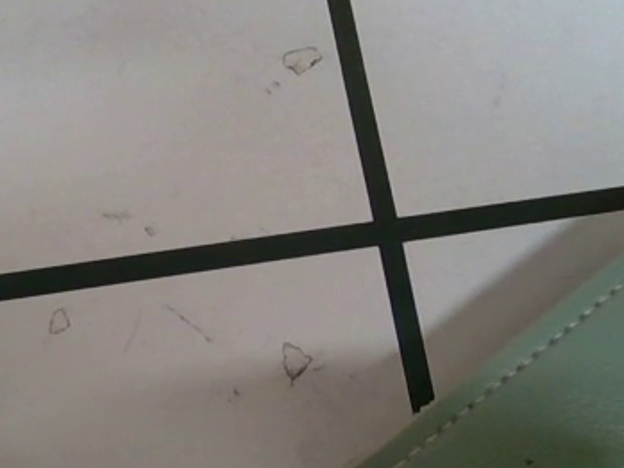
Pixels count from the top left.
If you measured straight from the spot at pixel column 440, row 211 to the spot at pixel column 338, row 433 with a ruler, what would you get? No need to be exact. 0.04 m.
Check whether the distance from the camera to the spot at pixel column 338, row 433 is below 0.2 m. Yes.
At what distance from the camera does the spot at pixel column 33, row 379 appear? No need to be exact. 0.10 m.
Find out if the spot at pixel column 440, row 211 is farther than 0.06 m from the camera Yes.
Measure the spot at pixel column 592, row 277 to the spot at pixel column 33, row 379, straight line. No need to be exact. 0.08 m.
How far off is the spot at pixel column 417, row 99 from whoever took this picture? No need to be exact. 0.12 m.
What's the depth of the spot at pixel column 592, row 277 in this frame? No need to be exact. 0.11 m.
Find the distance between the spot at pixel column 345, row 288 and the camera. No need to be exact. 0.11 m.
